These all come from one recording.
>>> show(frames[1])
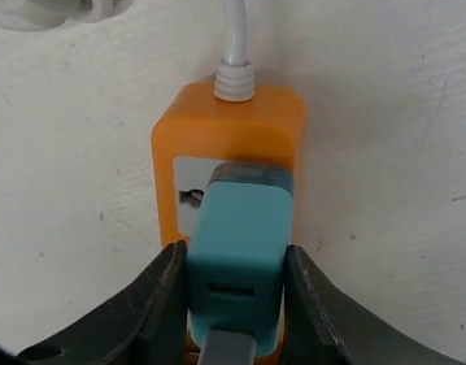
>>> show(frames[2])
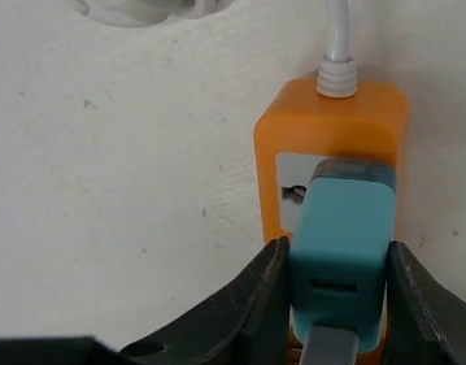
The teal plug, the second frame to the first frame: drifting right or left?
Left
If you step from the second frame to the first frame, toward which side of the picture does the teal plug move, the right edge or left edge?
Left edge
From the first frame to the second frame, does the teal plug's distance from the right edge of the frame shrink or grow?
Shrink
